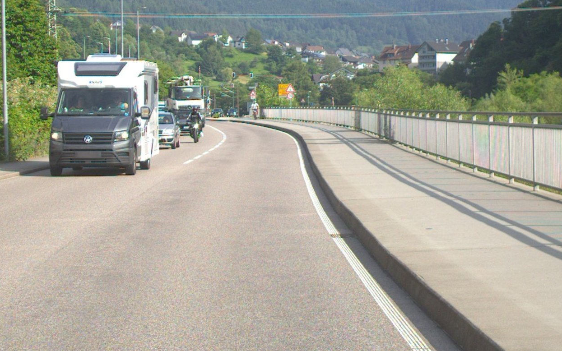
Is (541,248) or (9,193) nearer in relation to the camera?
(541,248)

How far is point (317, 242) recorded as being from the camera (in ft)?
60.6

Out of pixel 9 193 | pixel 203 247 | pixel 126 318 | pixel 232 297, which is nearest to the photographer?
pixel 126 318

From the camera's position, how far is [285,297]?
13.1 meters

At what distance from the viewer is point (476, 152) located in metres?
33.1

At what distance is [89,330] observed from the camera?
1079 centimetres

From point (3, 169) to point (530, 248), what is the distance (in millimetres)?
22886

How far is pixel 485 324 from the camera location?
33.0 ft

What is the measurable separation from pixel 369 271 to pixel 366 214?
5.31m

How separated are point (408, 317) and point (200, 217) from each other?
10560mm

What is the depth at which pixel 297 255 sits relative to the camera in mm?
16766

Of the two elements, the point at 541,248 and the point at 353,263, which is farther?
the point at 353,263

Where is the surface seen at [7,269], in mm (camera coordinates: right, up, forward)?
(-2610, -894, 14723)

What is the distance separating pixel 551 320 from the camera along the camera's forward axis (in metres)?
10.2

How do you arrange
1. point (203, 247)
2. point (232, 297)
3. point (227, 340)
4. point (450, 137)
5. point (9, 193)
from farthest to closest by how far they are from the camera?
point (450, 137) > point (9, 193) > point (203, 247) > point (232, 297) > point (227, 340)

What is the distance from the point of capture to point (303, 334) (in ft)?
35.8

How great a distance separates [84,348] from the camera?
10.1 metres

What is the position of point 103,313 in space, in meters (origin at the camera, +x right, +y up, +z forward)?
(-1.36, -1.05, 11.80)

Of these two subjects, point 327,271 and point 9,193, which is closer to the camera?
point 327,271

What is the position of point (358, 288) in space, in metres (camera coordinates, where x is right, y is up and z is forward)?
(0.68, -0.99, 13.64)

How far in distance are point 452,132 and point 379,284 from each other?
24.0 m

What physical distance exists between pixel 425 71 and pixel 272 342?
170 ft

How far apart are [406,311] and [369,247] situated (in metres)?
5.72
